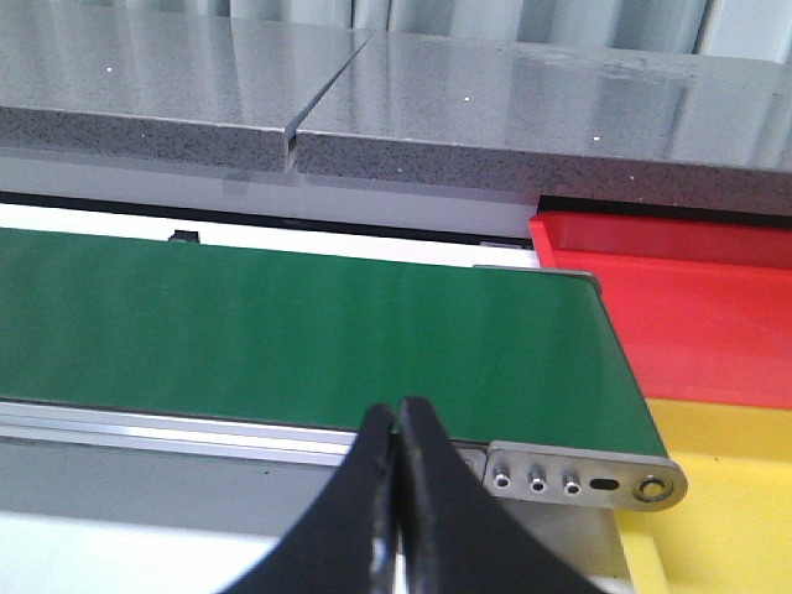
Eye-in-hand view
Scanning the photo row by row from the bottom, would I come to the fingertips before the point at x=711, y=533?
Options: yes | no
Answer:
no
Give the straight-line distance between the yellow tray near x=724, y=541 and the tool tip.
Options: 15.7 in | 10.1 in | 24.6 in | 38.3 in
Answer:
10.1 in
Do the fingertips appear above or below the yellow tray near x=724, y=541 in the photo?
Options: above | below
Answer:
above
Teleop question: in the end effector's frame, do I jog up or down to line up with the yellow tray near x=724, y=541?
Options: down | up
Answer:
down
